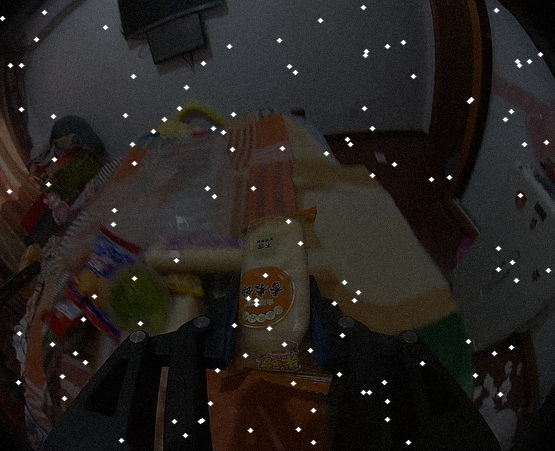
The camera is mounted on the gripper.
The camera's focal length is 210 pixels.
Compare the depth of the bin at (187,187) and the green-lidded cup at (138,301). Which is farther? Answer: My answer is the bin.
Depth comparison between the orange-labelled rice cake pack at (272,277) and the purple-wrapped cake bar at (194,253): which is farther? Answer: Probably the purple-wrapped cake bar.
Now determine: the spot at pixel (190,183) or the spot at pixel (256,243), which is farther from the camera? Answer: That's the spot at pixel (190,183).
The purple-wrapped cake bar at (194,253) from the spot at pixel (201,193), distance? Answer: ~7.1 in
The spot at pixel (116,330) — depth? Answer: Roughly 5.6 in from the viewpoint.
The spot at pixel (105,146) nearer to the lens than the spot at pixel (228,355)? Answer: Nope
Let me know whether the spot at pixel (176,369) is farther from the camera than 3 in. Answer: Nope
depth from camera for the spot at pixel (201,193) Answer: Approximately 13.2 in.
